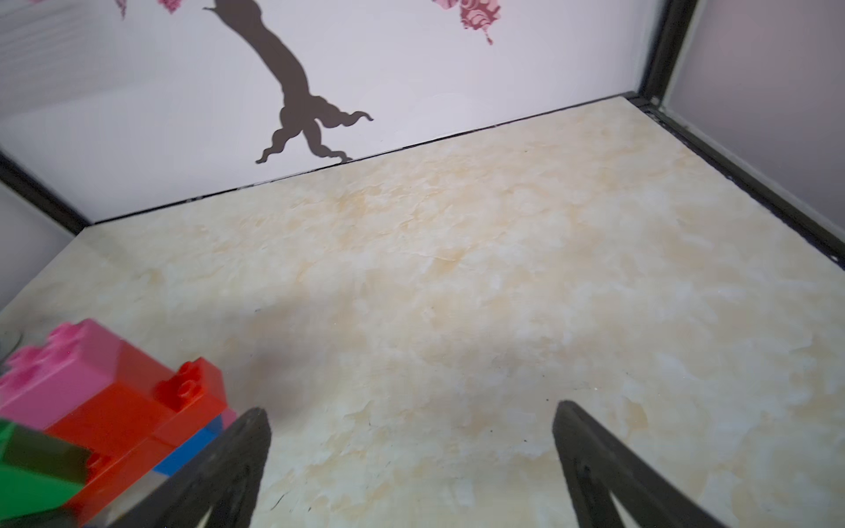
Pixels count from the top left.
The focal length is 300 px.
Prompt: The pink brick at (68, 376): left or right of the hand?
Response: Left.

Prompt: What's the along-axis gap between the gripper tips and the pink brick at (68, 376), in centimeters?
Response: 3.1 cm.

